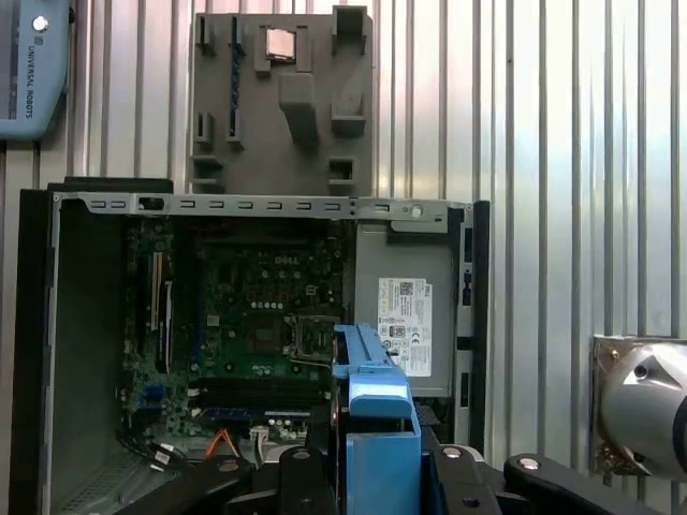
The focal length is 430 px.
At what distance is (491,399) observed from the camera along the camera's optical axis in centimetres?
50.1

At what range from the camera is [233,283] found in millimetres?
476

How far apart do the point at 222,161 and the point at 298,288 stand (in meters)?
0.168

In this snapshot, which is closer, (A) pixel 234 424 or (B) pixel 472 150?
(A) pixel 234 424

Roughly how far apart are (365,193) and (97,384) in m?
0.343

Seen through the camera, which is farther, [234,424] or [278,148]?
[278,148]

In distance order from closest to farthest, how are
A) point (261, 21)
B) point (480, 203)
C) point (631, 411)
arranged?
1. point (480, 203)
2. point (631, 411)
3. point (261, 21)

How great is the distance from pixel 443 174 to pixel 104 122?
40.6 cm

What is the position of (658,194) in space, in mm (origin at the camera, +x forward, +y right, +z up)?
(505, 381, 81)

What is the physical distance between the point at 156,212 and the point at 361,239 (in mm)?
158

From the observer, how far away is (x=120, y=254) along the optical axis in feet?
1.525

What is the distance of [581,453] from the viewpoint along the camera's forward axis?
19.65 inches

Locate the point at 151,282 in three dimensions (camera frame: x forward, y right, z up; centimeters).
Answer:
(46.8, -20.8, -2.2)

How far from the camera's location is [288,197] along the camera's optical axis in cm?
32.2

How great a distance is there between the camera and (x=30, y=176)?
0.496 m

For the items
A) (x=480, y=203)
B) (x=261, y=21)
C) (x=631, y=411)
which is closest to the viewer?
(x=480, y=203)

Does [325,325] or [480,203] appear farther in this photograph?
[325,325]

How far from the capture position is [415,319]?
0.337 meters

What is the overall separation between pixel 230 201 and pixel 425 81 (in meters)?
0.310

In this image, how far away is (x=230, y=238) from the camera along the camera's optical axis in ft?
1.557

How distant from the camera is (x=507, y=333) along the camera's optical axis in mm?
500

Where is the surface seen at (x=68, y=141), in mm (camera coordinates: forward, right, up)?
(499, -323, 144)

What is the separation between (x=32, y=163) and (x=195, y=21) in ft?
0.833
